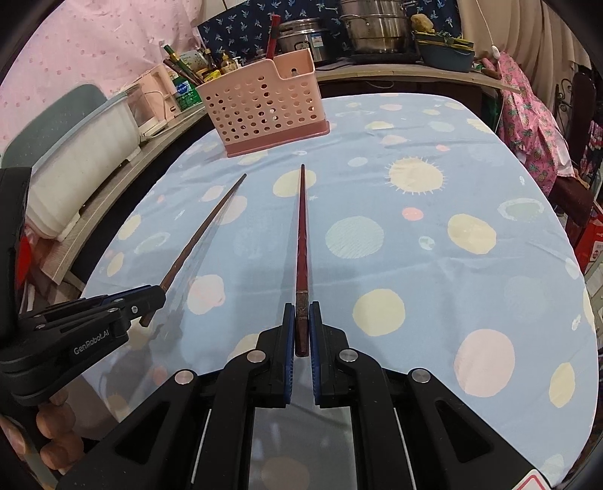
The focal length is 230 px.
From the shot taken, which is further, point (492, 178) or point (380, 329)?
point (492, 178)

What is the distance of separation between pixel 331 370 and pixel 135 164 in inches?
22.09

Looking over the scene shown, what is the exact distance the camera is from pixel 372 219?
0.200m

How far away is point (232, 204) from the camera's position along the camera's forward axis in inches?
10.78

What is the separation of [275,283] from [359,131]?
0.879ft

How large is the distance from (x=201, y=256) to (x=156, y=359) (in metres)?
0.116

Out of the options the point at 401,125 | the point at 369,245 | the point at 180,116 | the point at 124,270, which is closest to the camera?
the point at 369,245

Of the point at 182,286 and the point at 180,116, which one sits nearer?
the point at 182,286

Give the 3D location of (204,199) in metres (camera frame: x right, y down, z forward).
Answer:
(-0.139, -0.076, 0.305)

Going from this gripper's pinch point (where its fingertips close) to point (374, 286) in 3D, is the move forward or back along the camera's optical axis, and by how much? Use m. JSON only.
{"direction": "forward", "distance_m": 0.031}

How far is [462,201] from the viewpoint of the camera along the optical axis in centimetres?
18.4

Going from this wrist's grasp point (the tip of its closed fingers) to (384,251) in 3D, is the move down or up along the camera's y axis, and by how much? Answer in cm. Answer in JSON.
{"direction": "up", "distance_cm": 3.8}

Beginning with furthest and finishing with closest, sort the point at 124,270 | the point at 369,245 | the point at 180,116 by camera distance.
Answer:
the point at 180,116
the point at 124,270
the point at 369,245

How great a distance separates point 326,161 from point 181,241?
207mm

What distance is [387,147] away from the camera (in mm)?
267

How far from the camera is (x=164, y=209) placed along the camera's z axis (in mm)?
331

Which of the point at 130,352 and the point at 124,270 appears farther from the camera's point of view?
the point at 124,270

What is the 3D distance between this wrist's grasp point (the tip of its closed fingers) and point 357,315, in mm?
42

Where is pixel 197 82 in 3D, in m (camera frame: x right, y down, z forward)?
(-0.171, -0.278, 0.275)

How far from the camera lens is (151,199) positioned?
38.1cm

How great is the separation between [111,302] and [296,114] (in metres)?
0.338

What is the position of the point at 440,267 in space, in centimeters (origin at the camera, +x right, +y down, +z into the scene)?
(10.2, 1.1, 15.3)

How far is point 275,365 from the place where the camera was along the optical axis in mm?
74

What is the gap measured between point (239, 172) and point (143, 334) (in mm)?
252

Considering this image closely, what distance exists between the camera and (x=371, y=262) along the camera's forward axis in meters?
0.173

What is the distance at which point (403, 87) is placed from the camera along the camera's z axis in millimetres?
622

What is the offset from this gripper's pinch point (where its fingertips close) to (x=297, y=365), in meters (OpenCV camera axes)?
(-0.004, 0.036, 0.010)
